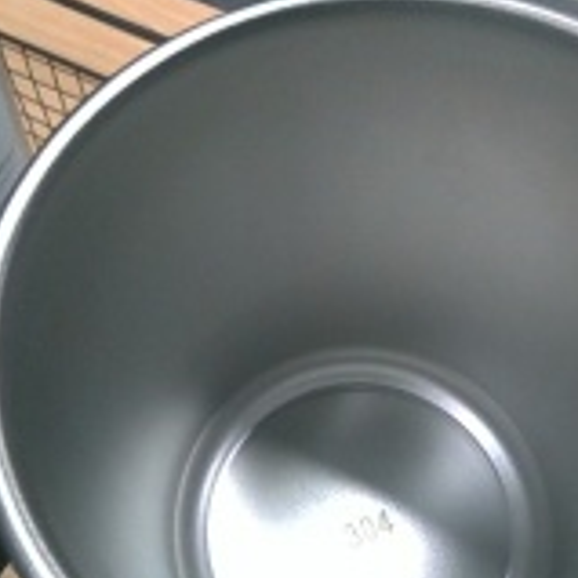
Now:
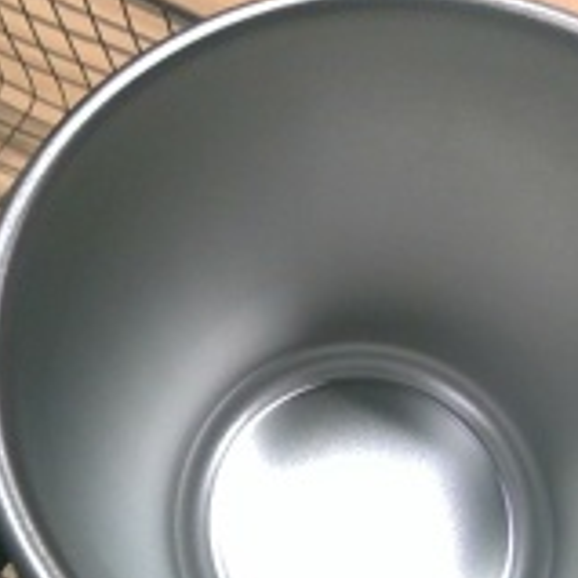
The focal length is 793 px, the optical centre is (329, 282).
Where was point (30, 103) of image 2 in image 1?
hidden
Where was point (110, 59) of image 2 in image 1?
hidden
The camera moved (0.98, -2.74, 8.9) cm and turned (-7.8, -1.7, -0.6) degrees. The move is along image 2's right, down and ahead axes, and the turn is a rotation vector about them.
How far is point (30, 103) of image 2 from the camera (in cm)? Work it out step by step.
Same point in image 1: hidden, so can't triangulate
Estimated depth ≈ 26.3 cm
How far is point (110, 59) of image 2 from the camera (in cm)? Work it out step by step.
Same point in image 1: hidden, so can't triangulate
Estimated depth ≈ 27.2 cm
